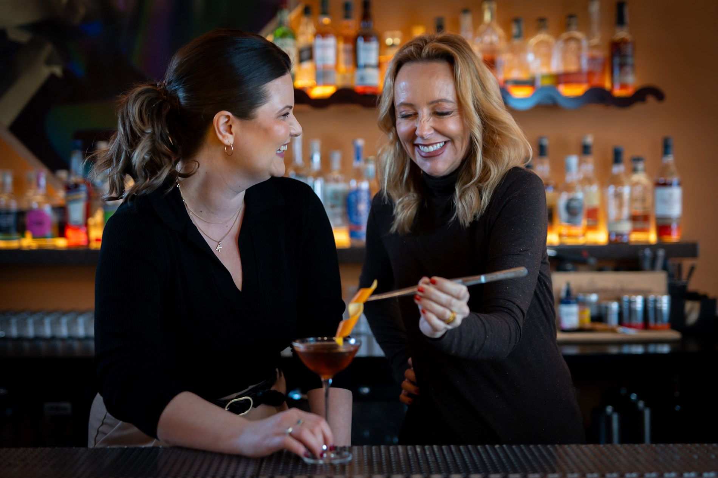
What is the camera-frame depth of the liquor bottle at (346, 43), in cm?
266.4
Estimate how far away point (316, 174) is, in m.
2.73
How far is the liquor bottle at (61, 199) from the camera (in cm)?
274.2
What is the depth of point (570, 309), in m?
2.58
